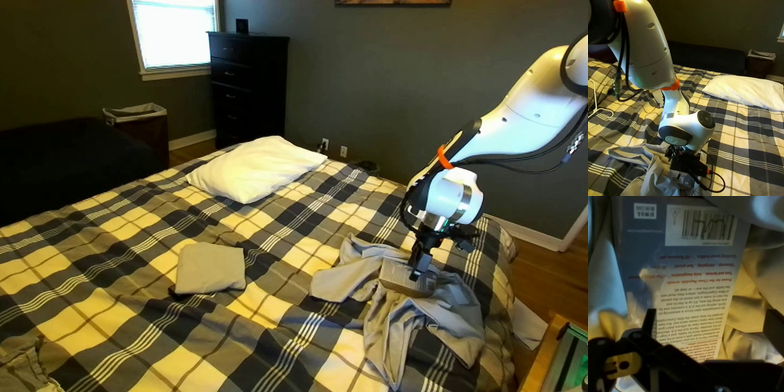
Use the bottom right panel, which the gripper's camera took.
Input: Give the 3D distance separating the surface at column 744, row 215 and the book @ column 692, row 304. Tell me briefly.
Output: About 0.086 m apart.
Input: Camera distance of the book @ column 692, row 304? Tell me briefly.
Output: 0.187 m.
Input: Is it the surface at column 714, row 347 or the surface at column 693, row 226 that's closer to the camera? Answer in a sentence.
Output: The surface at column 693, row 226 is the nearer one.
